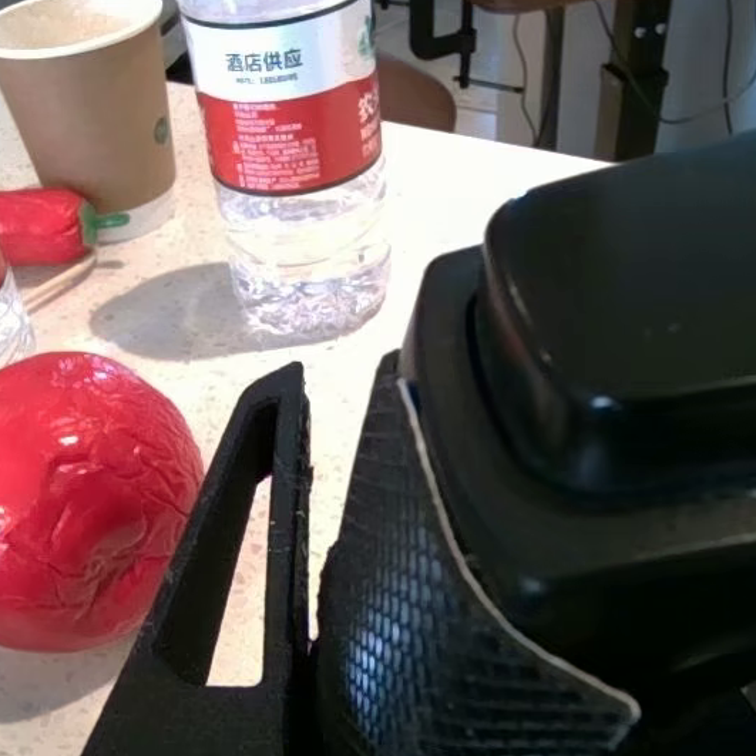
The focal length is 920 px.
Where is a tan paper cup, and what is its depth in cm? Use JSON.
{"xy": [67, 43], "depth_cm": 40.1}
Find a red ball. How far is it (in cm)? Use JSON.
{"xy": [56, 467], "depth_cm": 22.5}
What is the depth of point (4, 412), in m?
0.233
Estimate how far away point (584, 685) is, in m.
0.061
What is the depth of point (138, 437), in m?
0.236
